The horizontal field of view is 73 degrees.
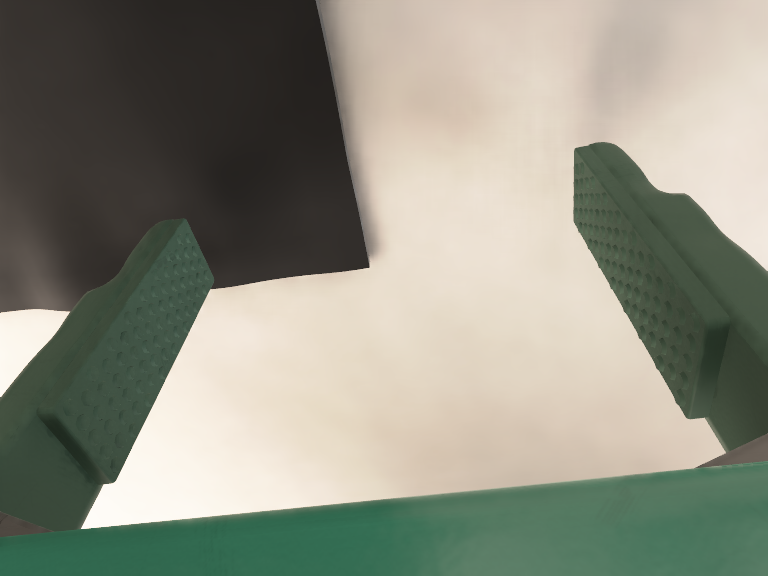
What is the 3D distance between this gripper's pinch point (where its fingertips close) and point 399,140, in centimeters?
2.6

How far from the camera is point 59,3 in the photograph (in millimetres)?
128

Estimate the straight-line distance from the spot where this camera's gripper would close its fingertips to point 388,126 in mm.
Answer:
28

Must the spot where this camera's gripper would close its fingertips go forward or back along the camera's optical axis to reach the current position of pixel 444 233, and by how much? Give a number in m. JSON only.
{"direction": "forward", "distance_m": 0.028}

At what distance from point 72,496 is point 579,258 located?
157 millimetres

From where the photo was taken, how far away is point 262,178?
15.6 cm

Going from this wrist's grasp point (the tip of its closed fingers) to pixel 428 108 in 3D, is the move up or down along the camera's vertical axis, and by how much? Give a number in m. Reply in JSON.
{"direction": "up", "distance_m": 0.032}

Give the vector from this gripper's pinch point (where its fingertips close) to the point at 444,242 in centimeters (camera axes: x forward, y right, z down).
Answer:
(3.0, 2.2, 0.4)

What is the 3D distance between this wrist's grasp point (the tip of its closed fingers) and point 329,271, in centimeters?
3.7

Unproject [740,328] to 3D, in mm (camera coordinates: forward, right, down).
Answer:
(73, 50, 6)

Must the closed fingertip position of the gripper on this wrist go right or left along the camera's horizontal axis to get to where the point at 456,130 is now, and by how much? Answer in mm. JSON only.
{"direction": "right", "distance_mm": 23}

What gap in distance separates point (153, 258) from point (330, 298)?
72 millimetres

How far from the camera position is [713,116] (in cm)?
14.9

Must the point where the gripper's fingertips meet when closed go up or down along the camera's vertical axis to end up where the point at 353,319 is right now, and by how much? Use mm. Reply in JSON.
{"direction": "down", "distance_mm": 31}

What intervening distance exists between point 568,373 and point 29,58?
8.17 inches

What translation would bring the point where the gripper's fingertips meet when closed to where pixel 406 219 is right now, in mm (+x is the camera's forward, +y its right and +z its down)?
(24, 9, -3)

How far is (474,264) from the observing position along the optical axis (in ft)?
0.592

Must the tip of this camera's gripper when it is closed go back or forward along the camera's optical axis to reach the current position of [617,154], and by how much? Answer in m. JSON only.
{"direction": "back", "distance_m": 0.022}

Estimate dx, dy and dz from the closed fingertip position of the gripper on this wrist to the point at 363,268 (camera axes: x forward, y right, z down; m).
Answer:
(0.029, -0.005, 0.012)

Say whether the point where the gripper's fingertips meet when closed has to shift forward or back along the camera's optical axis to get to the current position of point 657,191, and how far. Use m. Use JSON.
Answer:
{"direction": "back", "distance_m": 0.039}
